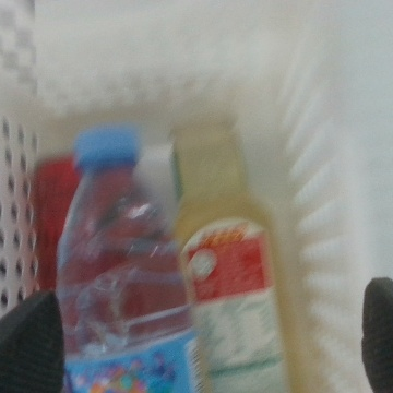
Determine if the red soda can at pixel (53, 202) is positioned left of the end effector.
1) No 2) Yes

2

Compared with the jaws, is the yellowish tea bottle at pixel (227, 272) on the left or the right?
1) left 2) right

2

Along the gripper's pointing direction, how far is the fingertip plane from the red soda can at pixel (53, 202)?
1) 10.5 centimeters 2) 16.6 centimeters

2

